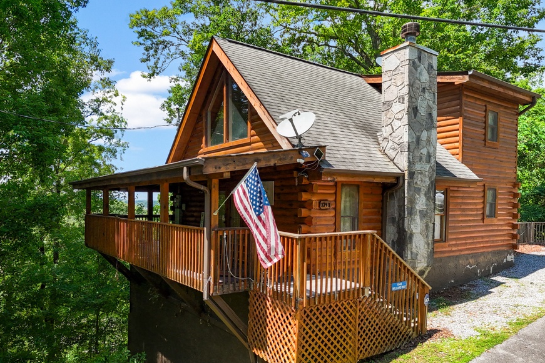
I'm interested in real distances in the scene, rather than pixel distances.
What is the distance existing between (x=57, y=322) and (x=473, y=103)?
19.0 meters

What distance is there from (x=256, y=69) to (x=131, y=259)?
6467mm

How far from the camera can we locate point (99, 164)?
2147cm

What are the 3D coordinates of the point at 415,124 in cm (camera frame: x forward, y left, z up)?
(1058, -368, 144)

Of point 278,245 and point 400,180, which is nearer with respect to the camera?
point 278,245

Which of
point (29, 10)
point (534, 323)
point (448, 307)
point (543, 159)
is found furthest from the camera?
point (543, 159)

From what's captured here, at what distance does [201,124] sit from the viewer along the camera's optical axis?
13.5m

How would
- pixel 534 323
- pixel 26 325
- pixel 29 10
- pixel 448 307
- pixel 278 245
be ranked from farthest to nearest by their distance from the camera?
1. pixel 26 325
2. pixel 29 10
3. pixel 448 307
4. pixel 534 323
5. pixel 278 245

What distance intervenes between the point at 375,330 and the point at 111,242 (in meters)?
8.08

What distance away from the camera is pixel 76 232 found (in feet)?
61.8

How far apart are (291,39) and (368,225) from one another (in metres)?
21.2

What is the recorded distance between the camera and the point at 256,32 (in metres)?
26.2

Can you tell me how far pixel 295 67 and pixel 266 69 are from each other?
1.87 meters

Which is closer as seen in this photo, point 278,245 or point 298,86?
point 278,245

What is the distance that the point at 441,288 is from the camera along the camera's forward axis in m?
12.2

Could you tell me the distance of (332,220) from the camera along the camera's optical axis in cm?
973

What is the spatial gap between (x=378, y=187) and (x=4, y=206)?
1152 cm

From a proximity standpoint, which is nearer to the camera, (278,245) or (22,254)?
(278,245)

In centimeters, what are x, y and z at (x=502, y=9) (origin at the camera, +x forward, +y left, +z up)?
(2423, -1309, 979)

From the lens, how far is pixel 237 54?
11811 millimetres

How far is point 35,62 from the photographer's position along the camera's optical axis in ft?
47.2

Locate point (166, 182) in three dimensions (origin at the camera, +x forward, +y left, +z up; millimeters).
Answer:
(8629, 2416, -39)

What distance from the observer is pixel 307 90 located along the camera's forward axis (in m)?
12.1
